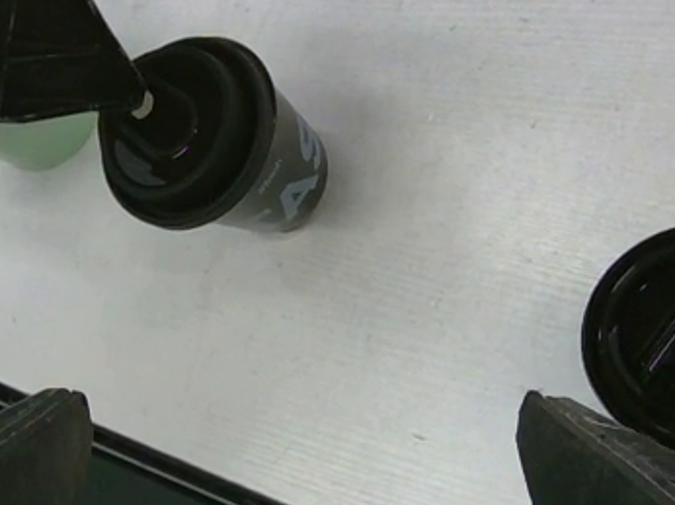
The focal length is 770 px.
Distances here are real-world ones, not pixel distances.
Euclidean distance the point at <545, 332> to the point at <500, 474> - 0.070 meters
takeout coffee pixel - <276, 174>
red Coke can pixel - Not visible
